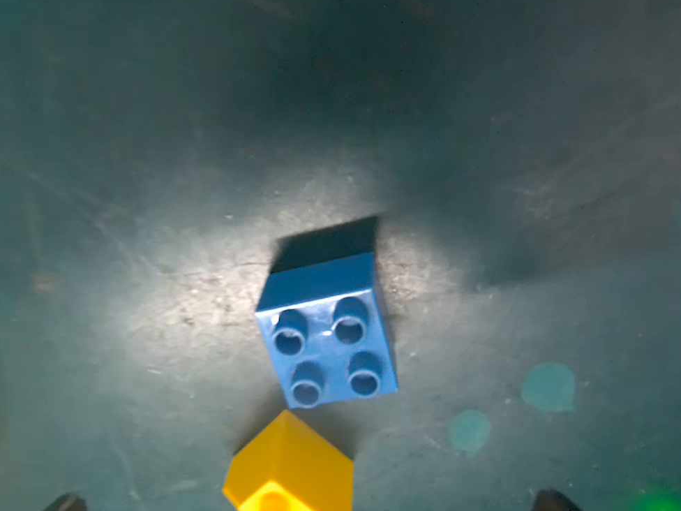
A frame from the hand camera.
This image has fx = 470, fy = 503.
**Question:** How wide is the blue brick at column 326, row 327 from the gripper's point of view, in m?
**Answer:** approx. 0.031 m

